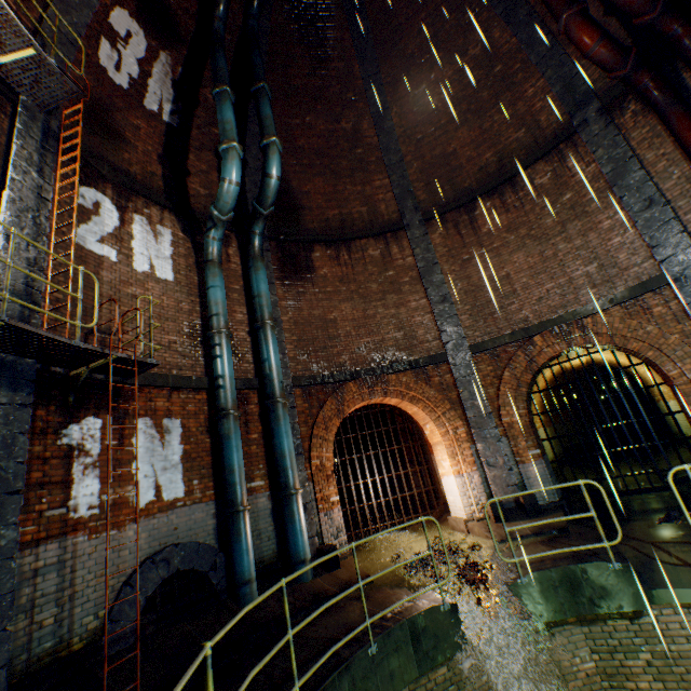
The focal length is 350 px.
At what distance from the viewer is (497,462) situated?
930 cm

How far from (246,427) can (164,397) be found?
2.01m

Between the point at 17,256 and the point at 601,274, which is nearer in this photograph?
the point at 17,256

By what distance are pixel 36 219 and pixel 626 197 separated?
12.7 meters

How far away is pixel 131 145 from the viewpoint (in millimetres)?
8891

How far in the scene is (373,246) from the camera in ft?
39.8

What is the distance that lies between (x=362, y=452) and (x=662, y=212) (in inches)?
414

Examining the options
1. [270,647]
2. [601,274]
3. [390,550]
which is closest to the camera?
[270,647]

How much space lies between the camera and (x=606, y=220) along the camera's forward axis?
9109mm

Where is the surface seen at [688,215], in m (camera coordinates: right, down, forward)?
(7.75, -2.94, 7.81)

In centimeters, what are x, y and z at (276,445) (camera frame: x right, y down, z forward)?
(-163, 237, 820)

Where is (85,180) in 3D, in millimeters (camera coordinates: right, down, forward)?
(-5601, -3552, 7453)

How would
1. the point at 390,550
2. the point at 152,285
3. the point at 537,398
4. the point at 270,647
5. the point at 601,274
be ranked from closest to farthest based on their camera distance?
1. the point at 270,647
2. the point at 152,285
3. the point at 601,274
4. the point at 390,550
5. the point at 537,398

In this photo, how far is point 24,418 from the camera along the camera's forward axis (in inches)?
194

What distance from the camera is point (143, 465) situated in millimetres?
6488

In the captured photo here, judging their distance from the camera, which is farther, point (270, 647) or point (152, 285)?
point (152, 285)

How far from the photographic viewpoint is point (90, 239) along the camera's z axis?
7098mm

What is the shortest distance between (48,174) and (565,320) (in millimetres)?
12180

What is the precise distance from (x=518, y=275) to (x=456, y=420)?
4741 millimetres

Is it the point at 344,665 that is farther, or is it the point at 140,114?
the point at 140,114

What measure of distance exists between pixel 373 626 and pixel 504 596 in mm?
2534

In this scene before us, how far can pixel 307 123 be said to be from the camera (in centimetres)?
1238

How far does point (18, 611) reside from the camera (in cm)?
441
